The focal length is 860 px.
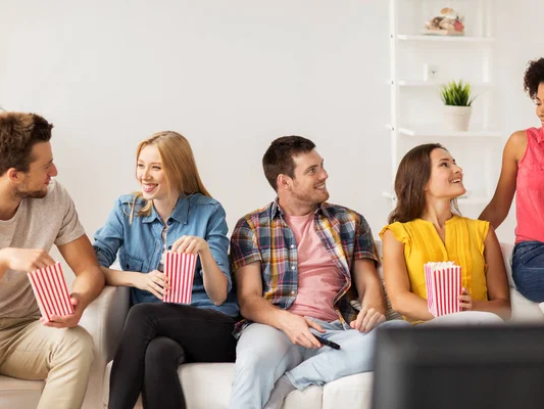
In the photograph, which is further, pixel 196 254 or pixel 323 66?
pixel 323 66

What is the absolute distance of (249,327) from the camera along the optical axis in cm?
278

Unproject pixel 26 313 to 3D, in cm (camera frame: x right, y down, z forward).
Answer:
(-79, 35, 276)

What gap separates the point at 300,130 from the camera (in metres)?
4.80

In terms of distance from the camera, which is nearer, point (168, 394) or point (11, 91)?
point (168, 394)

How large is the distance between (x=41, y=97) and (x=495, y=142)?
257cm

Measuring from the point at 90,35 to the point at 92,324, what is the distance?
2.29 m

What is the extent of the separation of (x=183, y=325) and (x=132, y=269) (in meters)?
0.37

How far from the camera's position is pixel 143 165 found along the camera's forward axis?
2.91m

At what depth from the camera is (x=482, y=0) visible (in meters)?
4.86

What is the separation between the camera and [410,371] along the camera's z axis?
1.42 ft

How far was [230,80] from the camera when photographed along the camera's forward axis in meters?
4.72

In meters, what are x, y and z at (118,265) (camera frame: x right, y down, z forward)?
(-0.54, 0.21, 3.05)

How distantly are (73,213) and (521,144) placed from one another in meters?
1.58

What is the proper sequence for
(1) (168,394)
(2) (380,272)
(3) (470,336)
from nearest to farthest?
(3) (470,336) < (1) (168,394) < (2) (380,272)

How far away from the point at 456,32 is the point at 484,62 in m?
0.28

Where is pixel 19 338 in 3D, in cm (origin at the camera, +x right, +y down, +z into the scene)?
(-77, 41, 265)

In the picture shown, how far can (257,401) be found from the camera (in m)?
2.50

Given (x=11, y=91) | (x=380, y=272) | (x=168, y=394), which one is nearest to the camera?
(x=168, y=394)

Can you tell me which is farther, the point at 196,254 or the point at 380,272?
the point at 380,272

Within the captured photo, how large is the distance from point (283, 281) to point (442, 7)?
2.54 metres

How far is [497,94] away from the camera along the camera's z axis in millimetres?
5016

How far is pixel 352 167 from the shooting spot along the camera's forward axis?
4.89 meters
